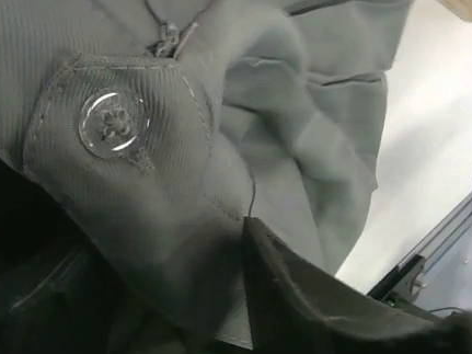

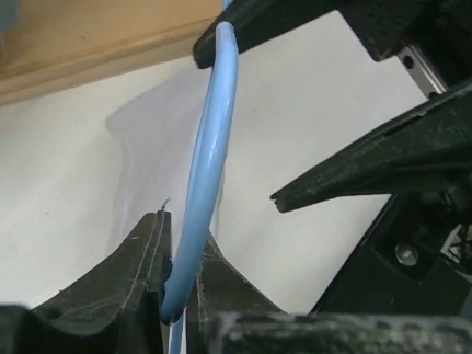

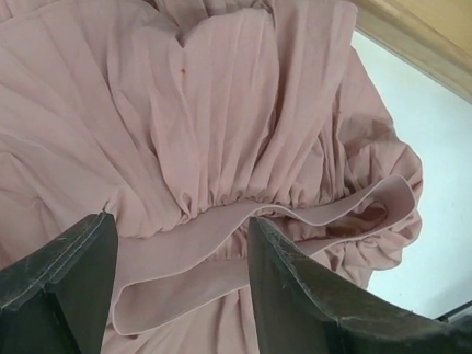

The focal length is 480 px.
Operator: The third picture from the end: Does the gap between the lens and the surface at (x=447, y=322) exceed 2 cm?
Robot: yep
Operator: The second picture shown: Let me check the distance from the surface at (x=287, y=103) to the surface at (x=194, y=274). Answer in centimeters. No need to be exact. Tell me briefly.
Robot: The distance is about 60 cm.
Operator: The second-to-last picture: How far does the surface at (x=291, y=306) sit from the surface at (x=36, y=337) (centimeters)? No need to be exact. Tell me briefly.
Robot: They're about 55 cm apart.
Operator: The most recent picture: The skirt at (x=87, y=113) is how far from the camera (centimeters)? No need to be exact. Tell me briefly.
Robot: Around 32 cm.
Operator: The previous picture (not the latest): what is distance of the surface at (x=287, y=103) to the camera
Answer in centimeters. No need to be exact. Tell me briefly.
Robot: Its depth is about 68 cm.
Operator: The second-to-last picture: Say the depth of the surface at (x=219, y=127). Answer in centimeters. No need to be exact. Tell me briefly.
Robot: 10 cm.
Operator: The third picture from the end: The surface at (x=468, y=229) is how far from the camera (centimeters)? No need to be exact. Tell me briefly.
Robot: About 75 cm.
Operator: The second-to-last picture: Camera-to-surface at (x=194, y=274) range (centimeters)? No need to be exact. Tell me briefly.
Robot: It's 9 cm away.
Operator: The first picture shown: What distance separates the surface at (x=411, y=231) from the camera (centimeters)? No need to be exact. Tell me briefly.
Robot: Maybe 57 cm.
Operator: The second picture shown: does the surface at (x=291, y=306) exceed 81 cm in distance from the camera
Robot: nope
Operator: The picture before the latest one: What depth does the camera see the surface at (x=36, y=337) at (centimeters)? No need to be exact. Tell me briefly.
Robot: Maybe 4 cm.
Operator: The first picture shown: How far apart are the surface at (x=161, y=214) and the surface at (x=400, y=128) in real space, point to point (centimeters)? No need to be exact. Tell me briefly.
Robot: About 39 cm.
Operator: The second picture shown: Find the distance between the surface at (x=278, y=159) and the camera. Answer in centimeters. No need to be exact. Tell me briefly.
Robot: The surface at (x=278, y=159) sits about 64 cm away.
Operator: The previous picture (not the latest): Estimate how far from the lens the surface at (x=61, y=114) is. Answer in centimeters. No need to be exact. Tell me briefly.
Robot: Maybe 58 cm.
